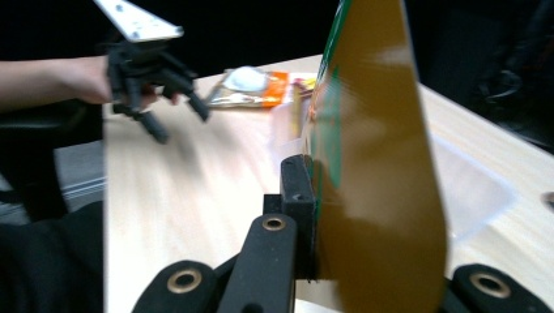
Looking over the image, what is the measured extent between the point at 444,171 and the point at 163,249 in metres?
0.316

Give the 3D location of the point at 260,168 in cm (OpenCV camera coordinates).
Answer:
(-2.3, 1.8, 40.4)

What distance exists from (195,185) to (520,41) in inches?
69.03

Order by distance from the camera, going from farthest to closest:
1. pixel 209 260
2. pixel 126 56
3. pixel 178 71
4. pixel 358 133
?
pixel 178 71 → pixel 126 56 → pixel 209 260 → pixel 358 133

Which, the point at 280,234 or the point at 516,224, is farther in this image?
the point at 516,224

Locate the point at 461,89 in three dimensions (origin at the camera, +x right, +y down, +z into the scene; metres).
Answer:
(0.863, -0.314, 1.315)

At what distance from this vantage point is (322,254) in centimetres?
8.0

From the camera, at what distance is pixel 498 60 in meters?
1.429

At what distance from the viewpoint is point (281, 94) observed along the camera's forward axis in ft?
1.747

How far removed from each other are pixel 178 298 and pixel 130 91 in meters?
0.340

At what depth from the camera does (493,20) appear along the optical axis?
1123 mm

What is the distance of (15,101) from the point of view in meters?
0.398

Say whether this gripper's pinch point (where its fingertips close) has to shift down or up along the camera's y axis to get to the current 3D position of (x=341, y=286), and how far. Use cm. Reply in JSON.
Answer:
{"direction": "down", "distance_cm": 2.5}

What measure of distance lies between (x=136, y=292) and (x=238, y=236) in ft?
0.368

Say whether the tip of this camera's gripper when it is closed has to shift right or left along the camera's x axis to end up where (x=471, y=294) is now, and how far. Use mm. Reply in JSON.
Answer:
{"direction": "right", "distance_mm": 28}

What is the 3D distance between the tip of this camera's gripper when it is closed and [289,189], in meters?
0.027

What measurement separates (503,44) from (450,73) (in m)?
0.347

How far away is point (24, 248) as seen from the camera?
1.149 feet

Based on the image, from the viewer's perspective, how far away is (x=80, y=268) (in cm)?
35.9

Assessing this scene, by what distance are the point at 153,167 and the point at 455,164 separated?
38.1 centimetres

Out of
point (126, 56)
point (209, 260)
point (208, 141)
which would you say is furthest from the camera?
point (208, 141)

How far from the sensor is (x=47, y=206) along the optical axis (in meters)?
0.522

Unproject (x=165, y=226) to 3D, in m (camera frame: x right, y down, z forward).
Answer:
(-0.131, 0.082, 0.333)

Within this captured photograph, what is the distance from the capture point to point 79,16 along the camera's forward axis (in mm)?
846

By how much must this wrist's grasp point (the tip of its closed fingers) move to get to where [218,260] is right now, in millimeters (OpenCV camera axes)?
(-70, 103, 187)

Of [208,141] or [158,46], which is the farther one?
[208,141]
